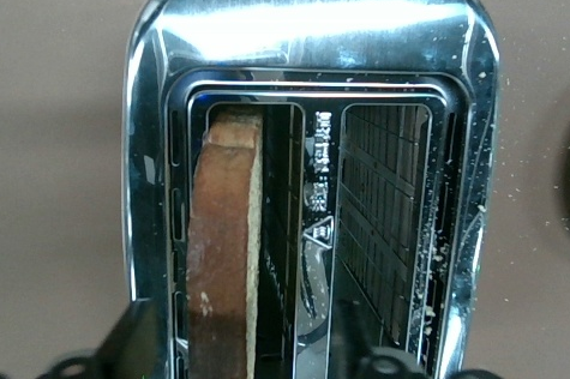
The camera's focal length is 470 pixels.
Input: If a cursor that belongs on the slice located at column 225, row 217 sat on the toaster located at column 366, row 55 instead, which way would it be off, left or right?
Output: right
Input: If the toaster located at column 366, row 55 were removed, would the number of items to the left of the gripper, from the camera's view, go down?
Output: no
Input: If the robot must leave behind whichever item appears nearer the bottom of the photo, which of the slice located at column 225, row 217 or the toaster located at column 366, row 55 does it take?
Output: the toaster
Input: Rejecting the object shown lower in the frame, which of the slice located at column 225, row 217 or the toaster located at column 366, row 55 would be chosen?
Output: the toaster
